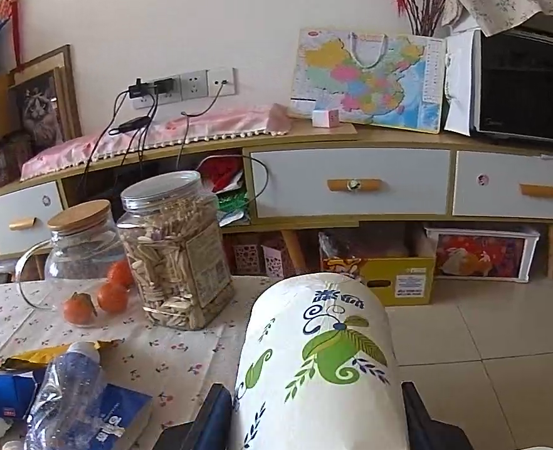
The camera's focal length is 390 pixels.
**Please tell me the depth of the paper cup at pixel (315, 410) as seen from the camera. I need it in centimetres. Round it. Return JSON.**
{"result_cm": 8}

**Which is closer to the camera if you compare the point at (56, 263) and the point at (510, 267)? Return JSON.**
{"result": "point at (56, 263)"}

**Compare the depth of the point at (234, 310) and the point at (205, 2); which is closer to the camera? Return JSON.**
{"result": "point at (234, 310)"}

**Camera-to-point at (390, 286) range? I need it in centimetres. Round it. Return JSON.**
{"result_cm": 90}

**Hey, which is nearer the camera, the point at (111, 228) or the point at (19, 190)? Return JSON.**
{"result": "point at (111, 228)"}

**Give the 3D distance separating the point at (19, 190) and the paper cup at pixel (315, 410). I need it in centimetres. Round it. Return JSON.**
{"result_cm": 123}

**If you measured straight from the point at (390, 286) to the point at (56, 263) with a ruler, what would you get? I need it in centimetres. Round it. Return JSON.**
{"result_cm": 74}

